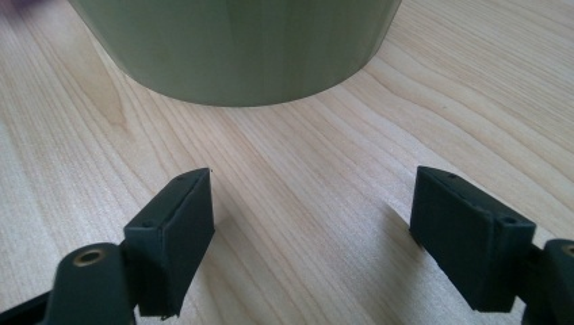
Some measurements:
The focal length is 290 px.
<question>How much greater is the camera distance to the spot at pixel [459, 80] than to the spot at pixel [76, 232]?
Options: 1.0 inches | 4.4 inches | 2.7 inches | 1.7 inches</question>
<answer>1.7 inches</answer>
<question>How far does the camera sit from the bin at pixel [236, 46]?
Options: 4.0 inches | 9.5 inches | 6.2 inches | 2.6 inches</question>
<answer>4.0 inches</answer>
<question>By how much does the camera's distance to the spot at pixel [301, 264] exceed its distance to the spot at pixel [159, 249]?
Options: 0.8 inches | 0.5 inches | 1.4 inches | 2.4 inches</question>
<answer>1.4 inches</answer>
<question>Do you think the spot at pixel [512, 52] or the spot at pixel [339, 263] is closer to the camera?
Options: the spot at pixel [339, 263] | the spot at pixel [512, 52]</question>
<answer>the spot at pixel [339, 263]</answer>
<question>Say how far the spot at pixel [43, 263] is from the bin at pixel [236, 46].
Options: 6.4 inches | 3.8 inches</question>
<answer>3.8 inches</answer>
